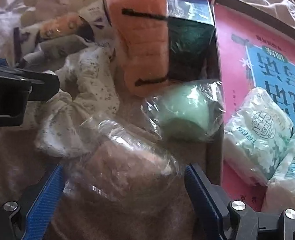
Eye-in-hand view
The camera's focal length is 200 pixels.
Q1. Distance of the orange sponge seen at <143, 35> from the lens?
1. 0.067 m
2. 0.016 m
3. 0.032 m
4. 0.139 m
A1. 4

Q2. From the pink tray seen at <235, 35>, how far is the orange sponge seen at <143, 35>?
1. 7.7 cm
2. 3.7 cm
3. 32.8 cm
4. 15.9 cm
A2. 4

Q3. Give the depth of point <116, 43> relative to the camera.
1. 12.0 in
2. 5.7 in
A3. 2

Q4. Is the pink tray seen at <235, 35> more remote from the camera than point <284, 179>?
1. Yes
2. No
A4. 1

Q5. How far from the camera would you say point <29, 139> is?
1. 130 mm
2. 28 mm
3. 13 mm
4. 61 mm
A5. 1

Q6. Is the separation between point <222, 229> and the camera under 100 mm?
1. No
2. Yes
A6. 2

